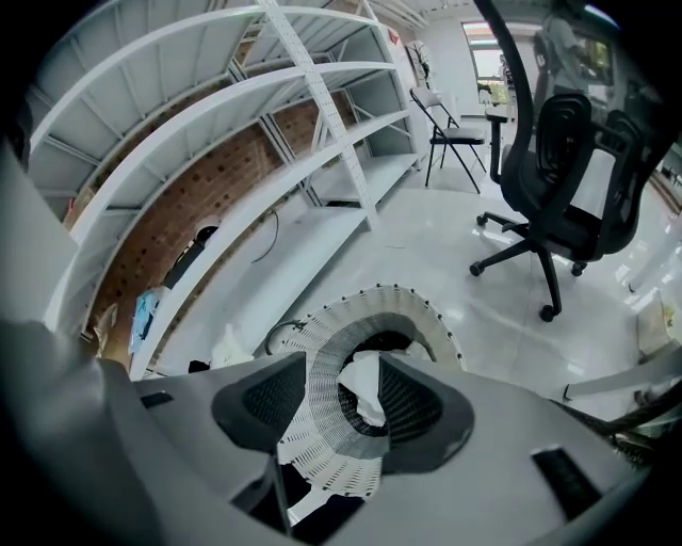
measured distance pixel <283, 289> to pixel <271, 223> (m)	0.64
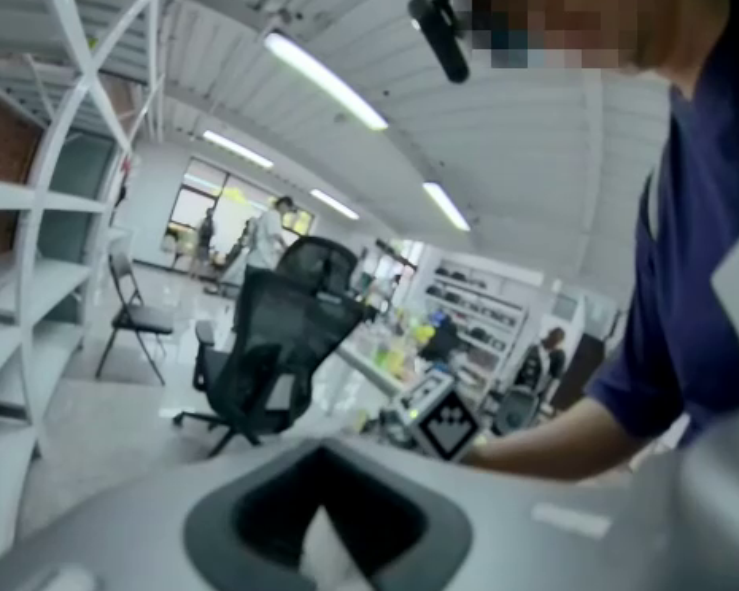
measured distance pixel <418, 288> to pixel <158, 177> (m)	5.40
